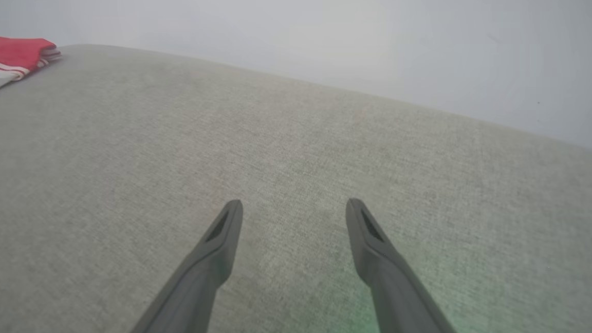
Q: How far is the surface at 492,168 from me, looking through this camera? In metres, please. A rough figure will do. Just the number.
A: 0.18
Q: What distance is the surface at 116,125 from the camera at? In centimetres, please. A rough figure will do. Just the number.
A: 22
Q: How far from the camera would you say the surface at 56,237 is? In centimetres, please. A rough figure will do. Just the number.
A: 14
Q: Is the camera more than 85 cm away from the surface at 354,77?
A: No
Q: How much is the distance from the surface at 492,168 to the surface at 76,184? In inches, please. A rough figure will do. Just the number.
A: 12
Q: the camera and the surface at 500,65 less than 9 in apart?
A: No
